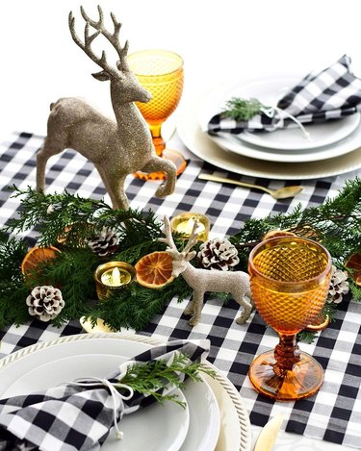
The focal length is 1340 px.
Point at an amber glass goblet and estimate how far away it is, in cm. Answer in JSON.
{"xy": [289, 312], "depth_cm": 138.4}
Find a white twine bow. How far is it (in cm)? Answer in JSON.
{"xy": [113, 394], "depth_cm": 132.9}
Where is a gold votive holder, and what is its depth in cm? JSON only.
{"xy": [113, 277], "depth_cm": 157.0}
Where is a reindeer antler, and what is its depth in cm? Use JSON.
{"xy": [95, 35], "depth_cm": 155.0}
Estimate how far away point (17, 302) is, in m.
1.56
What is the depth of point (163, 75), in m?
1.80
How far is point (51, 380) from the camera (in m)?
1.39
